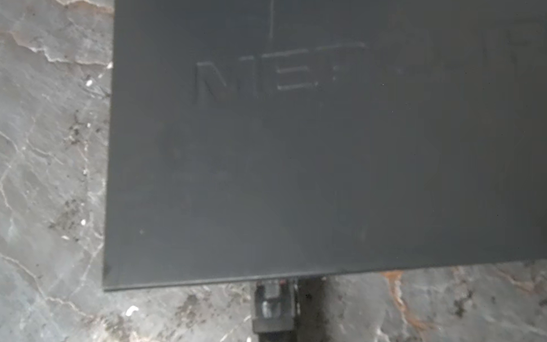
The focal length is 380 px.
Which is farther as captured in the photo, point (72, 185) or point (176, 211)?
point (72, 185)

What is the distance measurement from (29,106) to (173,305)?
0.09 m

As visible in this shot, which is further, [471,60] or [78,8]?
[78,8]

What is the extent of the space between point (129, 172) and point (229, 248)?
0.114 ft

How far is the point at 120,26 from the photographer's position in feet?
0.40

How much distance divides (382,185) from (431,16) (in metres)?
0.05

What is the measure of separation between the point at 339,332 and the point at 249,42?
3.21 inches

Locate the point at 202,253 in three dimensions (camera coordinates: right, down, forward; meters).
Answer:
(-0.017, 0.020, 0.096)

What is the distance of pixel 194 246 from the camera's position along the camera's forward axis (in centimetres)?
9.7

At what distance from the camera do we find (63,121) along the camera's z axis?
0.482 feet

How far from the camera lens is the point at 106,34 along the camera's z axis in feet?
0.51

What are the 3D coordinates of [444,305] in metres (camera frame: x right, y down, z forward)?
(0.049, 0.036, 0.100)

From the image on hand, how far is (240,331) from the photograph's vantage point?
110 millimetres

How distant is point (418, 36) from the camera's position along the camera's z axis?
102 mm

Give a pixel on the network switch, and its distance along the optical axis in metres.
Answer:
[436,89], 0.097 metres

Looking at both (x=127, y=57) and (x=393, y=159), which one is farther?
(x=127, y=57)

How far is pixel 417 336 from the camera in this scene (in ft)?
0.33

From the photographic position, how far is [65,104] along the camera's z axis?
14.9 cm
